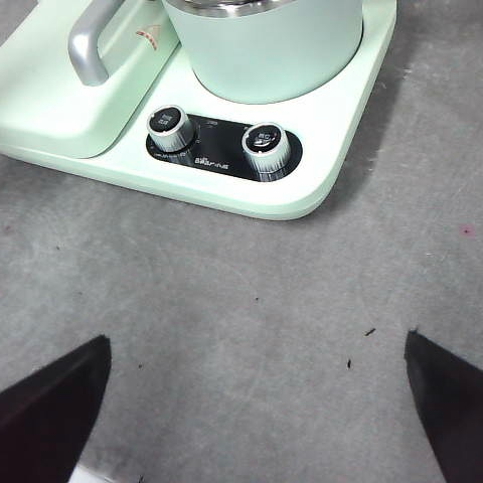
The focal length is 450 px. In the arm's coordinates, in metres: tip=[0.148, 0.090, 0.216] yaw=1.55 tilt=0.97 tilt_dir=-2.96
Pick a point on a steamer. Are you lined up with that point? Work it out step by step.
Steamer: pixel (265, 50)
Going straight down, the gripper lands at: (345, 455)
Gap right in the picture: about -0.020 m
Gap up in the picture: about 0.252 m
Picture right, in the arm's axes = (cos(yaw), sin(yaw)) = (cos(1.55), sin(1.55)) = (0.021, 1.000)
Picture up, in the arm's axes = (-sin(yaw), cos(yaw)) = (-1.000, 0.021)
Move = gap right * picture right + gap up * picture up = -0.020 * (0.021, 1.000) + 0.252 * (-1.000, 0.021) = (-0.252, -0.015) m
New position = tip + move = (0.148, 0.090) + (-0.252, -0.015) = (-0.104, 0.075) m
Length of the move = sqrt((-0.252)^2 + (-0.015)^2) = 0.252 m
Lined up (within 0.02 m)? 0.252 >= 0.02, so no
